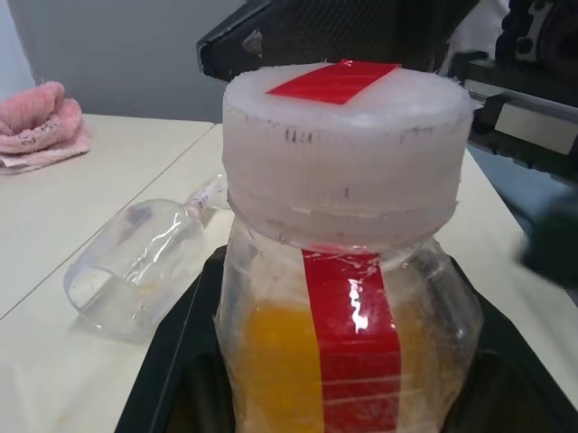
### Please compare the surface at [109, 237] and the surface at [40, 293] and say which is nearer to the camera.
The surface at [109, 237]

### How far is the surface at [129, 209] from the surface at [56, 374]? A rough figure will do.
About 11 cm

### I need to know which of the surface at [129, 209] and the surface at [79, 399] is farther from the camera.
The surface at [129, 209]

